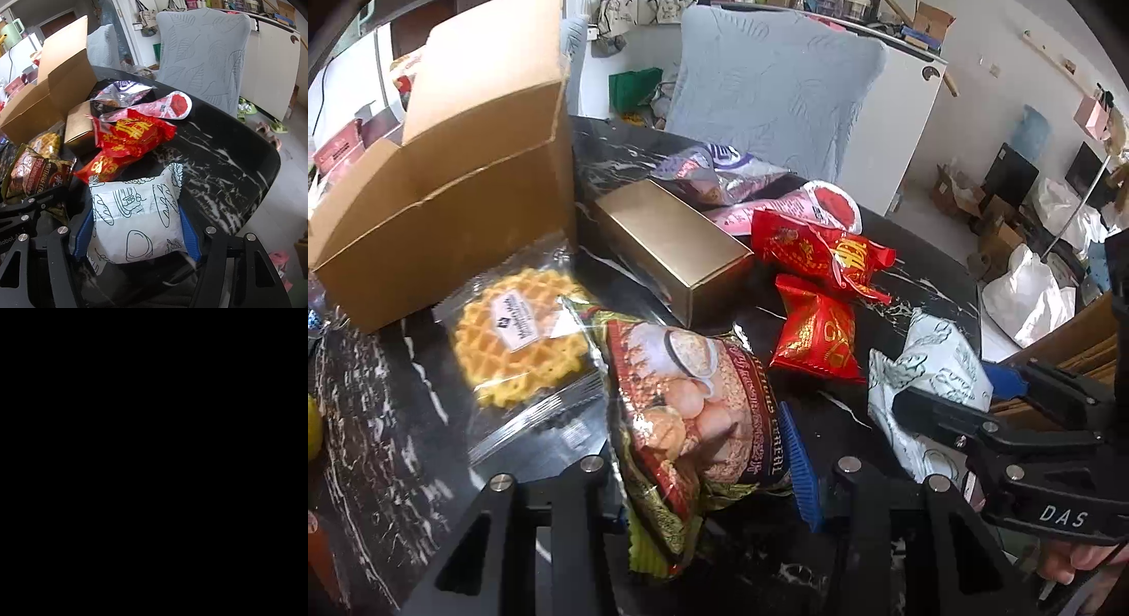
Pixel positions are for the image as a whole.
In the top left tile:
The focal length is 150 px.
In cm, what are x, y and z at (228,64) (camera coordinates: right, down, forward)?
(27.2, -31.5, 39.5)

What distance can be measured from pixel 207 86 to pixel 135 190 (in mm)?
534

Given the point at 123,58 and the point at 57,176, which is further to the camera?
the point at 123,58

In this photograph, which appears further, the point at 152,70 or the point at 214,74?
the point at 152,70

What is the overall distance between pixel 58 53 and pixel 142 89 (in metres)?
0.414

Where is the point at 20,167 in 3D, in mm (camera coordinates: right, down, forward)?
(-149, 12, 112)

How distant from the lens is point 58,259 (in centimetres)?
4.3

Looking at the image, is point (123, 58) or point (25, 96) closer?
point (25, 96)

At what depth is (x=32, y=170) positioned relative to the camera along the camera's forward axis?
4.51 inches

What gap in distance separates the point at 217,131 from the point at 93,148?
0.175 m

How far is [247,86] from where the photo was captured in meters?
1.131

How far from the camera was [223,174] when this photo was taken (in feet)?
0.481

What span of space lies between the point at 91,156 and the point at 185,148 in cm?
12.9

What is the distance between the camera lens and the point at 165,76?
2.021 feet

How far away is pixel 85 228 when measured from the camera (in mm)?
74

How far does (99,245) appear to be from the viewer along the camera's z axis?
0.078 metres

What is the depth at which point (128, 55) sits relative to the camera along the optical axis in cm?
176.4

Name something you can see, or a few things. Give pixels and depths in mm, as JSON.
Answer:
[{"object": "bench", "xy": [222, 151], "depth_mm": 164}, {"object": "white bread-print packet", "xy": [136, 218], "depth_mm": 85}]
